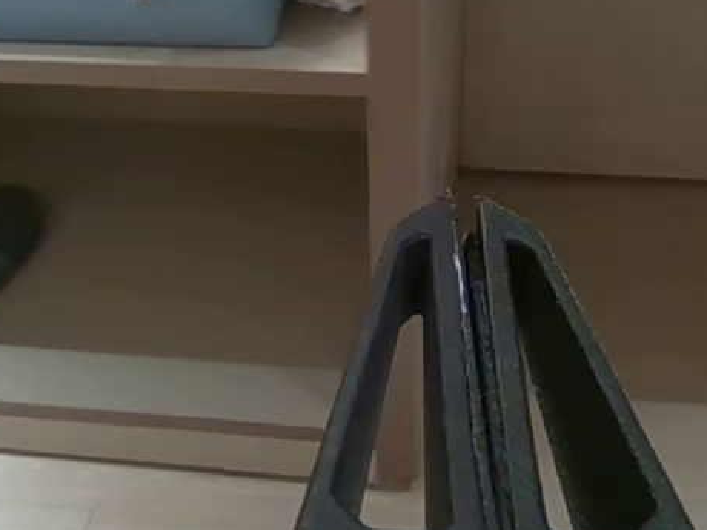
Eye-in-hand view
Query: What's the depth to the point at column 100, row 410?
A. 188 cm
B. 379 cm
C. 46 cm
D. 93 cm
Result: D. 93 cm
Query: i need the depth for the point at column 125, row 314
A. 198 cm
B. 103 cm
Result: B. 103 cm
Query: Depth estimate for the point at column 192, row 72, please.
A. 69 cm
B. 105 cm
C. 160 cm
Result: A. 69 cm
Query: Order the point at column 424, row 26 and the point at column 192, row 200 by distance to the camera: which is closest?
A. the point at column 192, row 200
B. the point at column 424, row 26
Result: B. the point at column 424, row 26
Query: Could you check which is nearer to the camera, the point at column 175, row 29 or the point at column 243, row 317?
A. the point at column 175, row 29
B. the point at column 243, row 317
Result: A. the point at column 175, row 29
